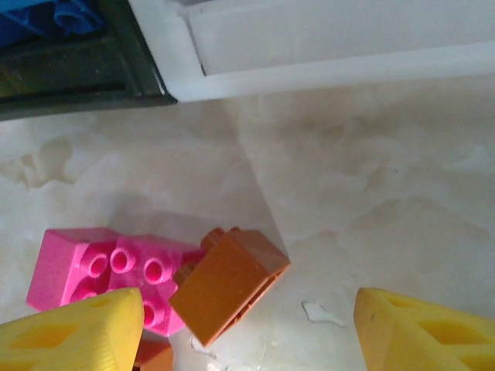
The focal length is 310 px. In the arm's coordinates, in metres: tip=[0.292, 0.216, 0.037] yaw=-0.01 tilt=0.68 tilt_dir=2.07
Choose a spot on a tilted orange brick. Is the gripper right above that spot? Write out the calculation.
Tilted orange brick: pixel (230, 285)
Going straight down, the gripper lands at: (249, 303)
Offset right in the picture: about -0.004 m
Offset up in the picture: about 0.006 m
Picture right, in the arm's axes = (cos(yaw), sin(yaw)) = (cos(-0.01), sin(-0.01)) = (1.000, -0.010)
Picture up, in the arm's axes = (-sin(yaw), cos(yaw)) = (0.010, 1.000)
Move = offset right * picture right + offset up * picture up = -0.004 * (1.000, -0.010) + 0.006 * (0.010, 1.000) = (-0.004, 0.006) m
Target = tip + move = (0.292, 0.216) + (-0.004, 0.006) = (0.288, 0.222) m
Length of the move = sqrt((-0.004)^2 + 0.006^2) = 0.007 m
Lined up (within 0.02 m)? 0.007 < 0.02, so yes
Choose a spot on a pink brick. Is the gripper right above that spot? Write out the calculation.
Pink brick: pixel (106, 270)
Going straight down, the gripper lands at: (249, 303)
Offset right in the picture: about -0.066 m
Offset up in the picture: about 0.006 m
Picture right, in the arm's axes = (cos(yaw), sin(yaw)) = (cos(-0.01), sin(-0.01)) = (1.000, -0.010)
Picture up, in the arm's axes = (-sin(yaw), cos(yaw)) = (0.010, 1.000)
Move = offset right * picture right + offset up * picture up = -0.066 * (1.000, -0.010) + 0.006 * (0.010, 1.000) = (-0.066, 0.007) m
Target = tip + move = (0.292, 0.216) + (-0.066, 0.007) = (0.226, 0.223) m
Length of the move = sqrt((-0.066)^2 + 0.007^2) = 0.066 m
Lined up (within 0.02 m)? 0.066 >= 0.02, so no
